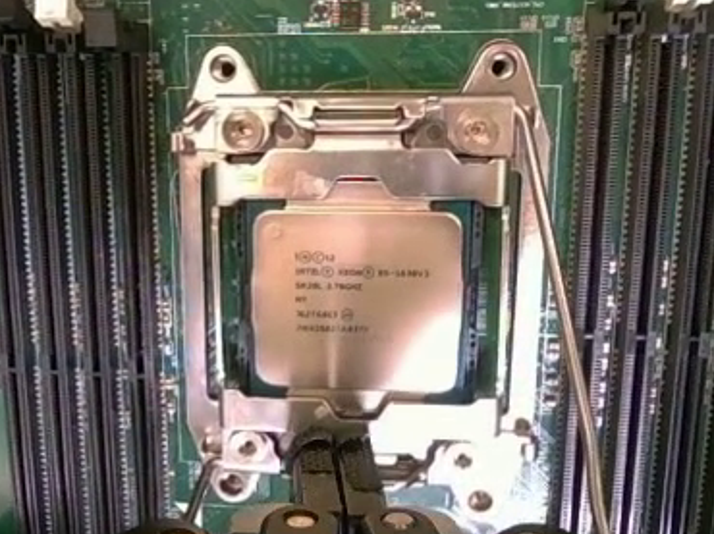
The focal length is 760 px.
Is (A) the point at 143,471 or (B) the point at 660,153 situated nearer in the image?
(B) the point at 660,153

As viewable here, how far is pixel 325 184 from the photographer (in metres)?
0.15

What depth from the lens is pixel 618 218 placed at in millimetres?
158

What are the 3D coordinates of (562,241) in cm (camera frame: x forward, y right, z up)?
(16.0, 4.1, 0.5)

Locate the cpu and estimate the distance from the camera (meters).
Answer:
(354, 301), 0.157 meters

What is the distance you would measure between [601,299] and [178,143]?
0.303 feet

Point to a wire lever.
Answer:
[564, 319]

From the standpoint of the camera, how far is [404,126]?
0.494 ft

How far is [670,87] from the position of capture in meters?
0.15

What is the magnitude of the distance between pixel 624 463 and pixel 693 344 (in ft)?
0.10

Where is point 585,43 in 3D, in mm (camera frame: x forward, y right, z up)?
(151, 44, 44)

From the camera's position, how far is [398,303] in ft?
0.52

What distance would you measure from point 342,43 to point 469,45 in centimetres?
2.5

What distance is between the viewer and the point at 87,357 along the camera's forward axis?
0.545 ft

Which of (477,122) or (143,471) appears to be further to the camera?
(143,471)

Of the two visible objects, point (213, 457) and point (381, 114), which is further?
point (213, 457)

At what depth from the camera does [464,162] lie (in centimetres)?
15.2

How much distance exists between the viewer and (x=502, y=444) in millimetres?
169

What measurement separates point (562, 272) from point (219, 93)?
0.261 ft
